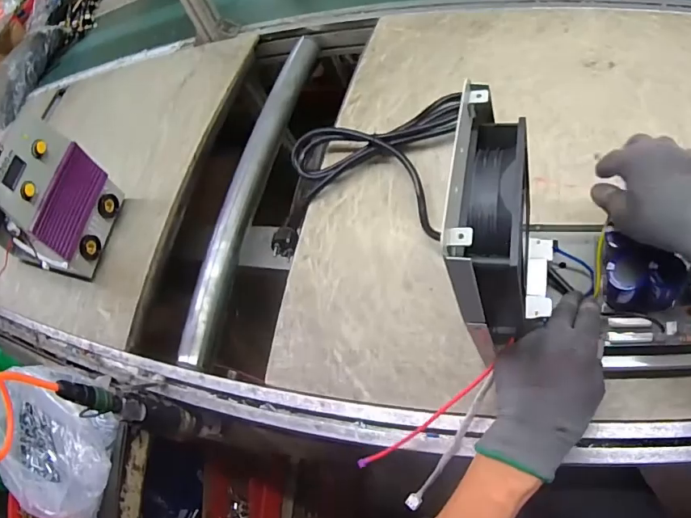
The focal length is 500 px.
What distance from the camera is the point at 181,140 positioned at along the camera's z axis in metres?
0.815

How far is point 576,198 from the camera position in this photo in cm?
50.5

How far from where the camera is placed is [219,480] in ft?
2.863

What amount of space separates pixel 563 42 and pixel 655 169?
1.306 ft

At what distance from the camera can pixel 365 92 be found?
68.7cm

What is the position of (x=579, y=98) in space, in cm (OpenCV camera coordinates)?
(28.6, -20.5, 55.2)

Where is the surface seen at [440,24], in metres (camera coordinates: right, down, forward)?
(0.128, -0.365, 0.706)

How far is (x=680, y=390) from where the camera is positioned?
0.367m

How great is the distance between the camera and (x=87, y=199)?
697 millimetres

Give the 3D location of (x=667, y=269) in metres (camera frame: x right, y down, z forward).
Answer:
(0.263, 0.012, 0.348)

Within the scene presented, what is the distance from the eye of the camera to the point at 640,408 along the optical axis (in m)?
0.377

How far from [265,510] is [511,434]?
0.646 m

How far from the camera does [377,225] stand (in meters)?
0.586

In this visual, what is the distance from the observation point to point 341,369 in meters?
0.522
